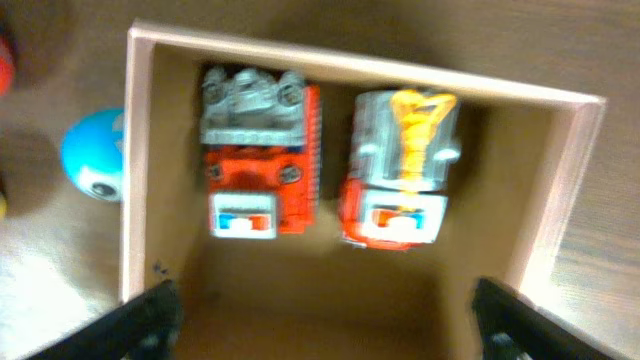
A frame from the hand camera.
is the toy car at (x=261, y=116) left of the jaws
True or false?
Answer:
True
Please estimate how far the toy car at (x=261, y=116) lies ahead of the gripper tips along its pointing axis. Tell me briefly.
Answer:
It's 10.0cm.
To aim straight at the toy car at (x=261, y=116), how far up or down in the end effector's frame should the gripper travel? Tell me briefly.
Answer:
2.9cm up in the wrist view.
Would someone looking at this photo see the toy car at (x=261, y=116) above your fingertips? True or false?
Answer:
True.
